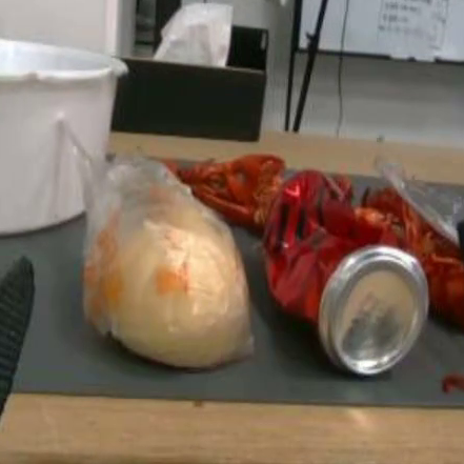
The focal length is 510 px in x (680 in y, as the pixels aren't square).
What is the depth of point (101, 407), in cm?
21.4
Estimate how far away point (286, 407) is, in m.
0.22
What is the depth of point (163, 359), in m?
0.23
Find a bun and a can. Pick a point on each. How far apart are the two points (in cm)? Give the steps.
Bun: pixel (168, 280), depth ≈ 22.6 cm
Can: pixel (347, 290), depth ≈ 22.9 cm
Offset across the image ≈ 8.0 cm
Depth offset = 22.9 − 22.6 = 0.3 cm
Straight-line distance = √(offset across the image² + depth offset²) = √(8.0² + 0.3²) = 8.0 cm
